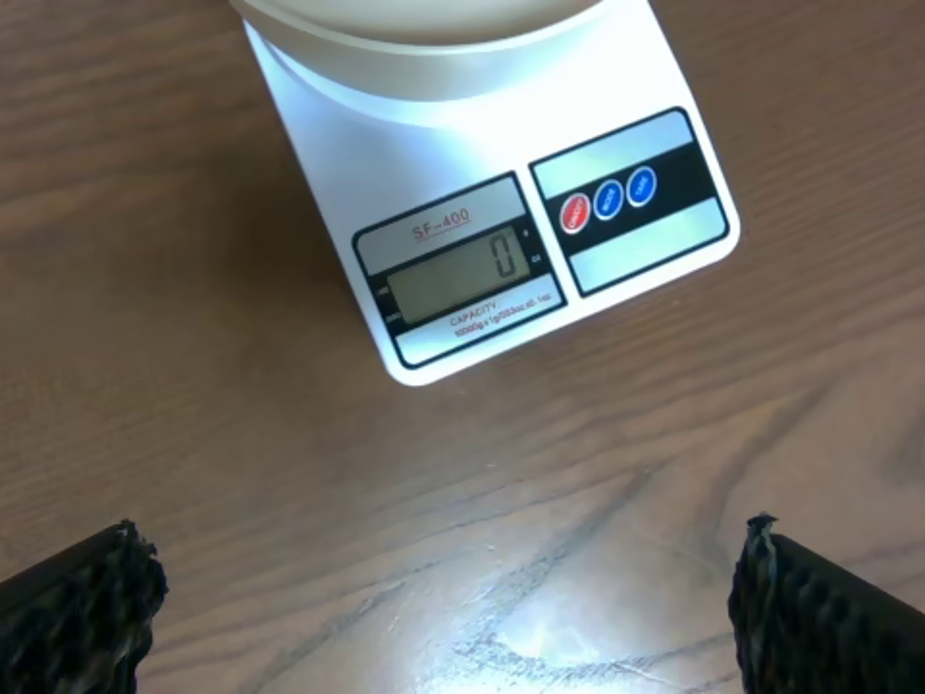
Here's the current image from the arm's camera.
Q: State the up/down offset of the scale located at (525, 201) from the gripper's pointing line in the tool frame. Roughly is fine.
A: Up by 18mm.
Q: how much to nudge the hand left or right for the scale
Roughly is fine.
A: Right by 29mm.
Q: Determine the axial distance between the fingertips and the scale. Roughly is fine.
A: 167mm.
